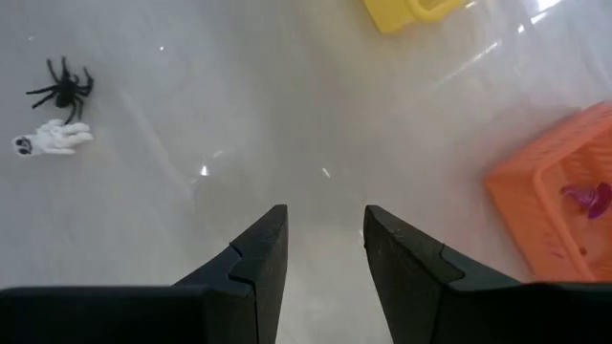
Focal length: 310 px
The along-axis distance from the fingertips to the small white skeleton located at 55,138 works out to 6 cm.
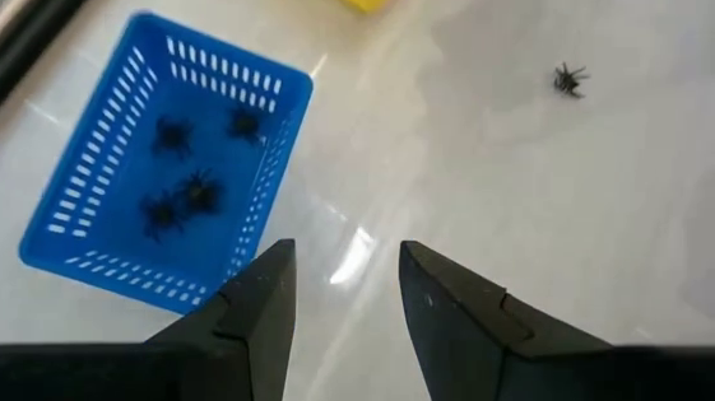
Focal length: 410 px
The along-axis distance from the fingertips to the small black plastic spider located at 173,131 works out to 18 cm.
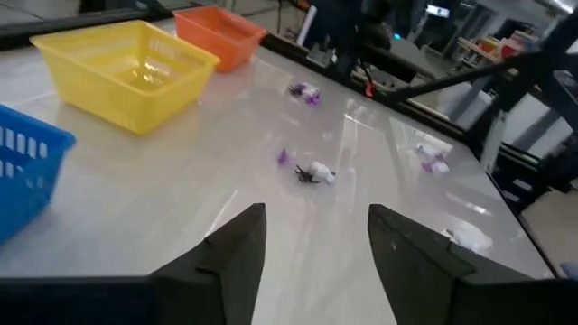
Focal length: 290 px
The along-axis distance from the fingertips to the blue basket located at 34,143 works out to 8 cm.
